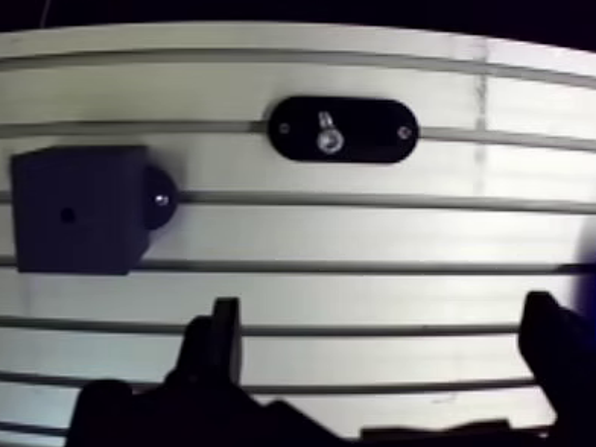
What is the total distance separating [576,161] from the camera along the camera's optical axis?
41.9 centimetres

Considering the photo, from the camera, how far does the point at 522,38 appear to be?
401 mm

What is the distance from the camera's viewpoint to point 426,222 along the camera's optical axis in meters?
0.422

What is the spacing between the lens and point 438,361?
1.464ft

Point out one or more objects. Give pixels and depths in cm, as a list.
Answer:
- dark blue-grey block (79,210): 33.6 cm
- black oval holder (377,131): 39.3 cm

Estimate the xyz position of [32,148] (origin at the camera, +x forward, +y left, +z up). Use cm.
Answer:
(39.4, 19.4, 5.6)

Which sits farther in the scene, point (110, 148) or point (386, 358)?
point (386, 358)

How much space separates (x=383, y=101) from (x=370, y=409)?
9.48 inches

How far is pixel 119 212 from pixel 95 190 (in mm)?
20

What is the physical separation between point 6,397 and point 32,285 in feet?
0.357

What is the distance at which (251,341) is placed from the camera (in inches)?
17.09

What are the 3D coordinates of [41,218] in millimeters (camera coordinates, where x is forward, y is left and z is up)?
(335, 157, 4)

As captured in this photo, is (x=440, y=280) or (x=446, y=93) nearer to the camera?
(x=446, y=93)

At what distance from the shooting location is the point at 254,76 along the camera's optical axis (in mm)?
395

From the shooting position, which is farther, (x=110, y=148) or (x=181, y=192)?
(x=181, y=192)

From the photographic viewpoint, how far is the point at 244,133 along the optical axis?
403 mm

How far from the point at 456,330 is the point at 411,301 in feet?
0.162

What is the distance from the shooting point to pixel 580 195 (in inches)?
16.71
